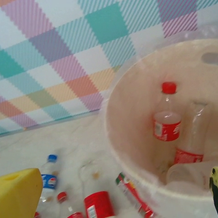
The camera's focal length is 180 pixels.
[INFO] lateral correction for the red-capped bottle at 166,118: right
[INFO] the red-capped bottle at 166,118 forward separation from the jaw tips along the approach axis: 28 centimeters
